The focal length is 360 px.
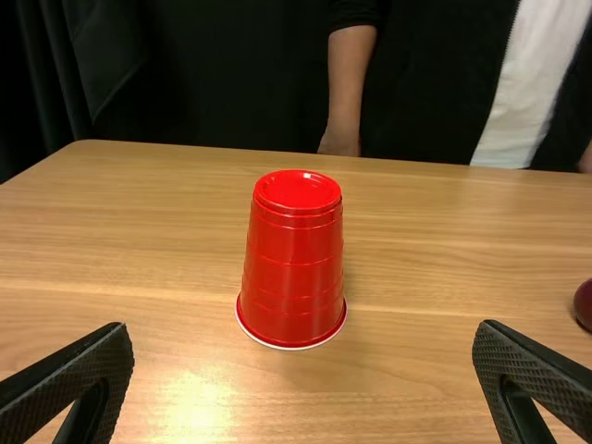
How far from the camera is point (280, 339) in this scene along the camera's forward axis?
0.896 feet

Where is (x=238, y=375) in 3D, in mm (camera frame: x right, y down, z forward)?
(-43, 109, 253)

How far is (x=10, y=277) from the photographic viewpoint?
32.1cm

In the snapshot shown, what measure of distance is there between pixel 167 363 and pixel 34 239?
22.8 cm

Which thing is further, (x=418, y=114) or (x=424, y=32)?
(x=418, y=114)

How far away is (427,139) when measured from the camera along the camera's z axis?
64.0 cm

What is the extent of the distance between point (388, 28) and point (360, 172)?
9.81 inches

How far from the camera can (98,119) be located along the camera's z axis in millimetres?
676

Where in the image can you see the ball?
[585, 303]

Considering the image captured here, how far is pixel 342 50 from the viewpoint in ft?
1.98

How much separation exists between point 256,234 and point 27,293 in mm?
217

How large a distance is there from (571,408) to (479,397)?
0.749ft

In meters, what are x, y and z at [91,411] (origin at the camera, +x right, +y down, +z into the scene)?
(-0.038, 0.035, 0.066)

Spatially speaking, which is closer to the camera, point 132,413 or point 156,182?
point 132,413

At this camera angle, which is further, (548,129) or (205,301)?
(548,129)

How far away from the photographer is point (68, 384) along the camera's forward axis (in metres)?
0.06

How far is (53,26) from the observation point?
1.982 ft

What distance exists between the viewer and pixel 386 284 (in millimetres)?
344
